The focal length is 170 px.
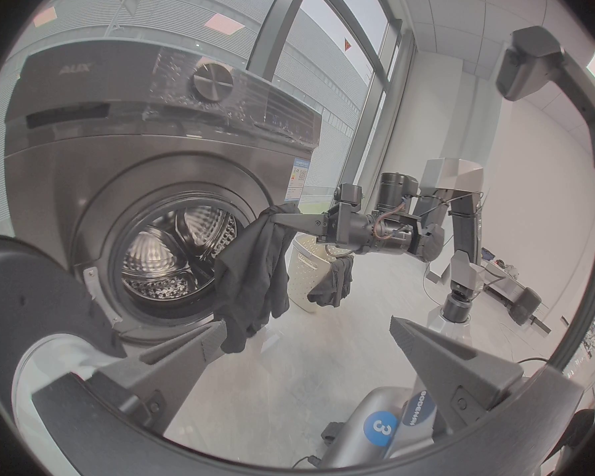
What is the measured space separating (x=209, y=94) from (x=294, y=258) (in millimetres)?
726

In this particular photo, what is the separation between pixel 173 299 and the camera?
0.392 m

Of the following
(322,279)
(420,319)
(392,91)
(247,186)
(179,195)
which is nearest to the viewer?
(179,195)

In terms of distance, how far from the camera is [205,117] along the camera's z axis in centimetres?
19.9

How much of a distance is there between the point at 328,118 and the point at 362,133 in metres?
0.619

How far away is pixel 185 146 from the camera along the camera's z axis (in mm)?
205

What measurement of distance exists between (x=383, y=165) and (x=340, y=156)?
76.0 centimetres

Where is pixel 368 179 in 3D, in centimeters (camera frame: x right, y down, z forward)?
(89.9, -73.8, 202.4)

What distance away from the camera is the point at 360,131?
1.719 m

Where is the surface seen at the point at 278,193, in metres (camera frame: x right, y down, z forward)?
(-0.047, -0.107, 0.406)

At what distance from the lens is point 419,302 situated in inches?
46.12

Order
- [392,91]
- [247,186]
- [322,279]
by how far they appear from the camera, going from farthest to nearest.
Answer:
[392,91], [322,279], [247,186]

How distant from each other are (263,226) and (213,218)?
51.8cm

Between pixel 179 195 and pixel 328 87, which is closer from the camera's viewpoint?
pixel 179 195

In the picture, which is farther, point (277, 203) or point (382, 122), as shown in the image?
point (382, 122)

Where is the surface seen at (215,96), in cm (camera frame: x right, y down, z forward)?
(-11.5, -19.4, 18.3)

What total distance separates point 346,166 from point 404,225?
76.05 inches

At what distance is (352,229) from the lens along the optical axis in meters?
0.227

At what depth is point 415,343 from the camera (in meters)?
0.066

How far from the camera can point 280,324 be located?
2.591ft

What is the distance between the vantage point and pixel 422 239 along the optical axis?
240mm

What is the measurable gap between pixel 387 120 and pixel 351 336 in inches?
89.89

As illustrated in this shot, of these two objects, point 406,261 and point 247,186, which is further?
point 406,261
